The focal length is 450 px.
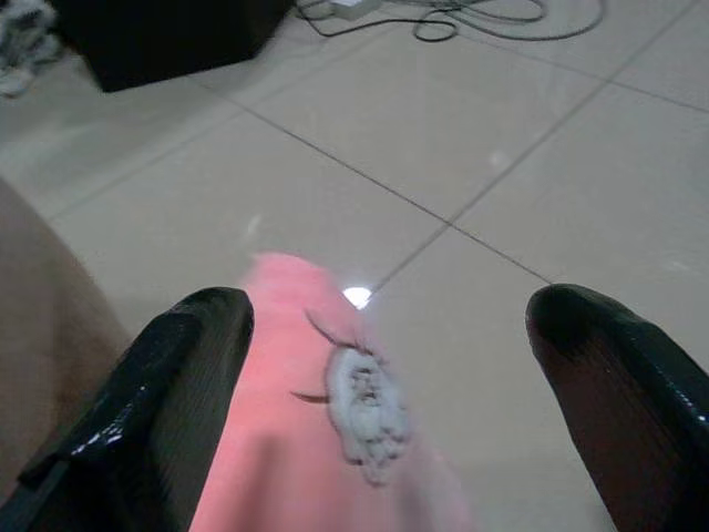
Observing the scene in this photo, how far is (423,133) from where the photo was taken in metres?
0.86

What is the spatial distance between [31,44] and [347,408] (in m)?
1.49

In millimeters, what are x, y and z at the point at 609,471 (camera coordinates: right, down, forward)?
(43, 34, 77)

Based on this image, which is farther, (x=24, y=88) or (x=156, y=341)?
(x=24, y=88)

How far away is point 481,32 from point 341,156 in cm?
53.0

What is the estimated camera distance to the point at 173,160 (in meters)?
0.88

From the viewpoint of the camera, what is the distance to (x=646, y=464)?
67 millimetres

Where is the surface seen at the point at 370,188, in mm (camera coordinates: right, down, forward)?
(20, -139, 794)

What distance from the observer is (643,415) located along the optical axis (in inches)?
2.62

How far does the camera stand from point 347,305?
0.856 feet

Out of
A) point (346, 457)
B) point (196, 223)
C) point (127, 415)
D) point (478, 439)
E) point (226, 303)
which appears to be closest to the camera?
point (127, 415)

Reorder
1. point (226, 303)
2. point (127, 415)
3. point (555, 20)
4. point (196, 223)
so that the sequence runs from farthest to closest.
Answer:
point (555, 20), point (196, 223), point (226, 303), point (127, 415)

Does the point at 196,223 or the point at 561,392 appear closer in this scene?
the point at 561,392

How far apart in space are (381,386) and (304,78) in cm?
94.6

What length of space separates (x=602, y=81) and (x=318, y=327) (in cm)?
95.3

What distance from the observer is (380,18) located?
117.1 centimetres

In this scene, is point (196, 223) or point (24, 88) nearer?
point (196, 223)

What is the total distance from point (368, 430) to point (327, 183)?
25.11 inches

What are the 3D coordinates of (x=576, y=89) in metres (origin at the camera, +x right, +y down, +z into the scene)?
(0.437, -0.361, 0.905)

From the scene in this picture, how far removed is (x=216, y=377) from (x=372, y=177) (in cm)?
75.4

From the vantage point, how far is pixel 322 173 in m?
0.83

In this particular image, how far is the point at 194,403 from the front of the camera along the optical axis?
2.77 inches

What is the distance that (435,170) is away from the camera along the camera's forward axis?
2.650ft
